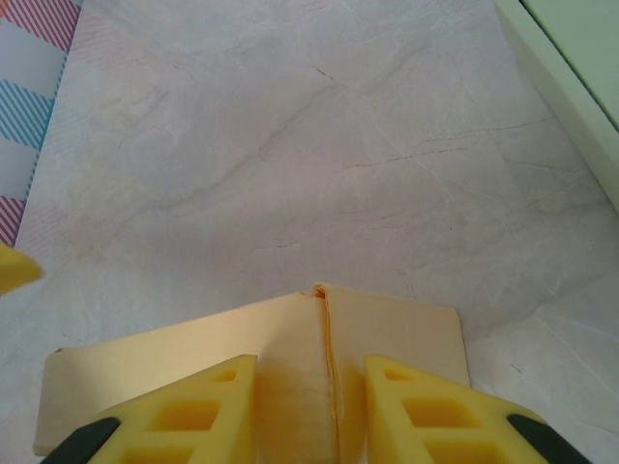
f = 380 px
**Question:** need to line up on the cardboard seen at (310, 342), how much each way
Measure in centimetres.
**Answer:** Left 0.0 centimeters / up 1.2 centimeters

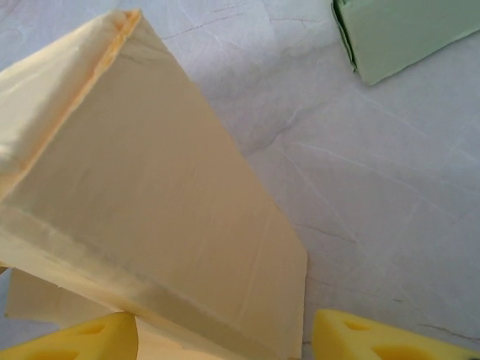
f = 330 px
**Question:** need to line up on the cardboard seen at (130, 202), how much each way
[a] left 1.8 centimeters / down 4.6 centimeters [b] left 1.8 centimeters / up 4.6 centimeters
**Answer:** b

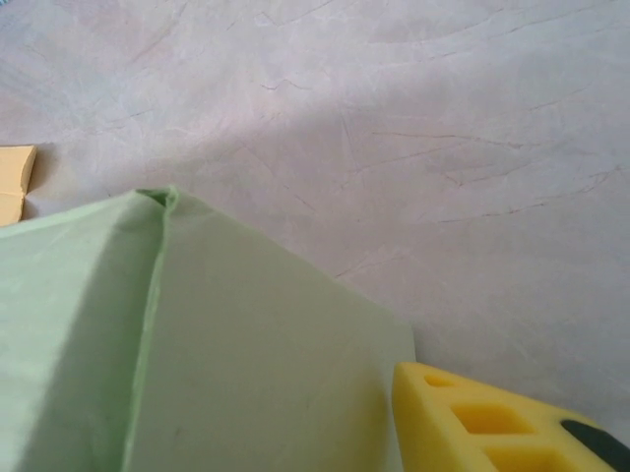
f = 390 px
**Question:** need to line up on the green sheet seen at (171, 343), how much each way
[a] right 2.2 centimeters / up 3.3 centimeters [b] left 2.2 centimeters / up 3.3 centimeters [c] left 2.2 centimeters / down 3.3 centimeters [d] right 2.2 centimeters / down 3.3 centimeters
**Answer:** b

